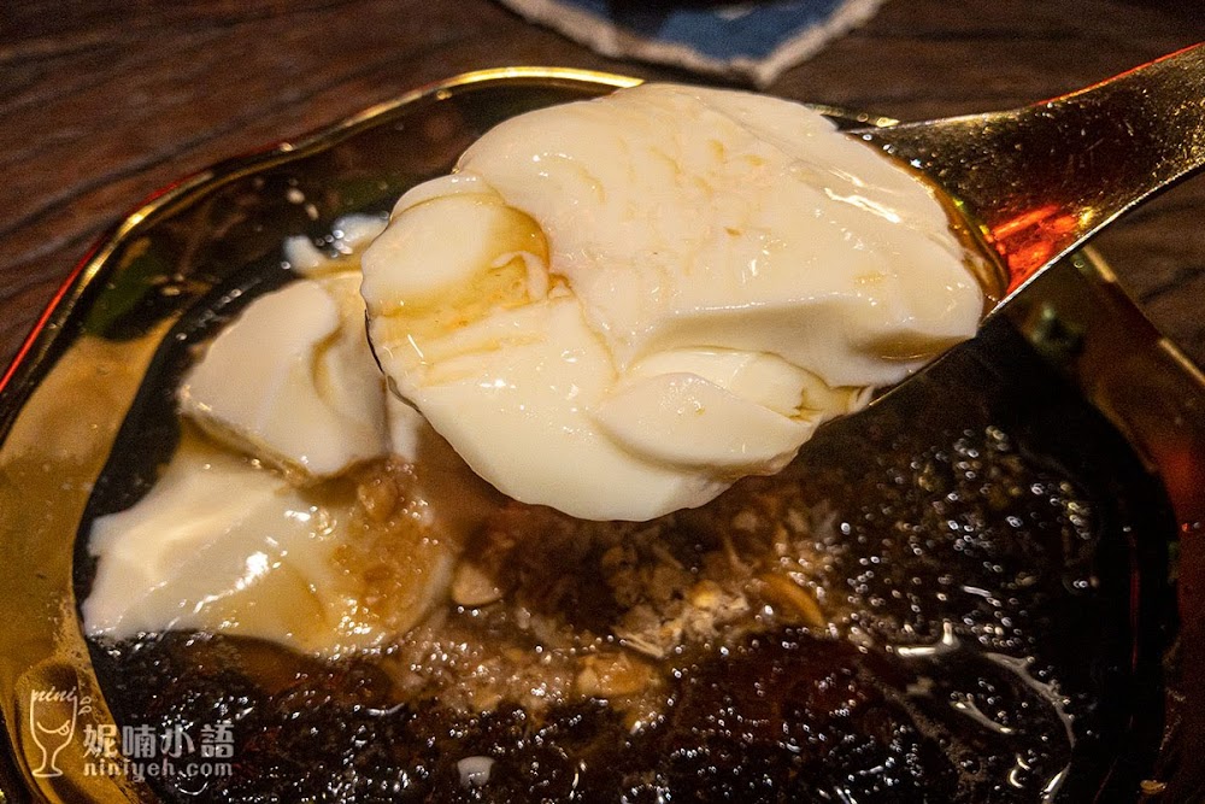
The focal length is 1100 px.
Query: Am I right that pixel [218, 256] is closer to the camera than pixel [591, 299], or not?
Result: no
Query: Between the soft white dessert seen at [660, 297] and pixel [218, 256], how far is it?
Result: 2.9 inches
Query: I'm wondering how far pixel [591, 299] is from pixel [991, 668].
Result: 2.5 inches
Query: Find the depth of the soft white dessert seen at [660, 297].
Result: 4.3 inches
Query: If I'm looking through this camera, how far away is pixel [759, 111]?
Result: 5.0 inches
